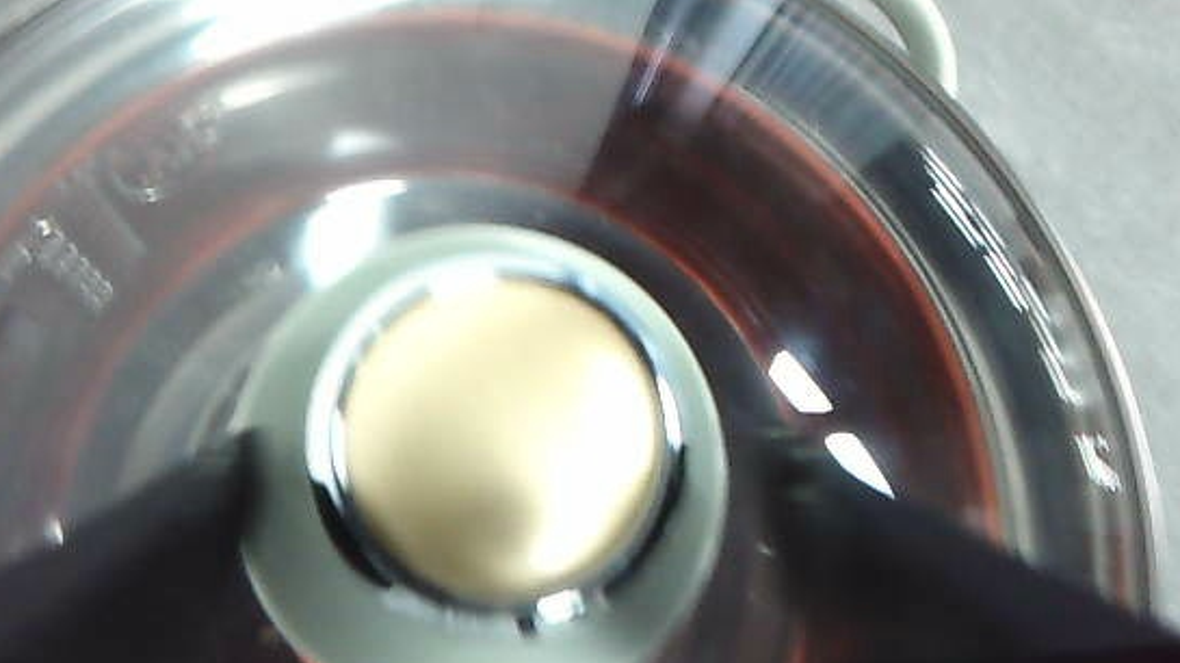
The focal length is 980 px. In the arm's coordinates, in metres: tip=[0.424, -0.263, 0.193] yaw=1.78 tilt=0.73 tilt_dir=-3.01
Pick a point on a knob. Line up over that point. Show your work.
Knob: at (494, 464)
Spot straight below the gripper: (508, 457)
Offset right in the image ≈ -0.002 m
Offset up in the image ≈ -0.003 m
Image right, in the arm's axes = (cos(yaw), sin(yaw)) = (cos(1.78), sin(1.78)) = (-0.208, 0.978)
Image up, in the arm's axes = (-sin(yaw), cos(yaw)) = (-0.978, -0.208)
Move = offset right × image right + offset up × image up = -0.002 × (-0.208, 0.978) + (-0.003) × (-0.978, -0.208) = (0.003, -0.001) m
New position = tip + move = (0.424, -0.263) + (0.003, -0.001) = (0.427, -0.264) m
Distance to move = √(0.003² + (-0.001)²) = 0.003 m
Already lined up (within 0.02 m)? 0.003 < 0.02, so yes
